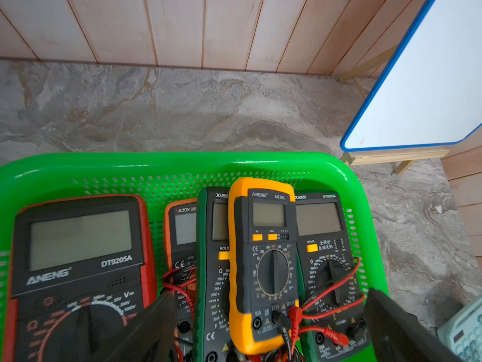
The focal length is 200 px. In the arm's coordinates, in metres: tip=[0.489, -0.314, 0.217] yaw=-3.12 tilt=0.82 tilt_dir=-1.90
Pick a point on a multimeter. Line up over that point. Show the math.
Multimeter: at (263, 266)
Where the gripper would land: (235, 278)
Error right in the image: about 0.022 m
Error up in the image: about 0.009 m
Image right, in the arm's axes = (cos(yaw), sin(yaw)) = (cos(-3.12), sin(-3.12)) = (-1.000, -0.022)
Image up, in the arm's axes = (-sin(yaw), cos(yaw)) = (0.022, -1.000)
Move = error right * image right + error up * image up = 0.022 * (-1.000, -0.022) + 0.009 * (0.022, -1.000) = (-0.022, -0.009) m
New position = tip + move = (0.489, -0.314) + (-0.022, -0.009) = (0.467, -0.323) m
Length of the move = sqrt((-0.022)^2 + (-0.009)^2) = 0.024 m
Already lined up (within 0.02 m)? 0.024 >= 0.02, so no
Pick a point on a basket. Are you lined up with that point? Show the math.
Basket: at (173, 166)
Where the gripper would land: (235, 278)
Error right in the image: about -0.060 m
Error up in the image: about 0.091 m
Image right, in the arm's axes = (cos(yaw), sin(yaw)) = (cos(-3.12), sin(-3.12)) = (-1.000, -0.022)
Image up, in the arm's axes = (-sin(yaw), cos(yaw)) = (0.022, -1.000)
Move = error right * image right + error up * image up = -0.060 * (-1.000, -0.022) + 0.091 * (0.022, -1.000) = (0.062, -0.090) m
New position = tip + move = (0.489, -0.314) + (0.062, -0.090) = (0.551, -0.404) m
Length of the move = sqrt(0.062^2 + (-0.090)^2) = 0.109 m
Lined up (within 0.02 m)? 0.109 >= 0.02, so no
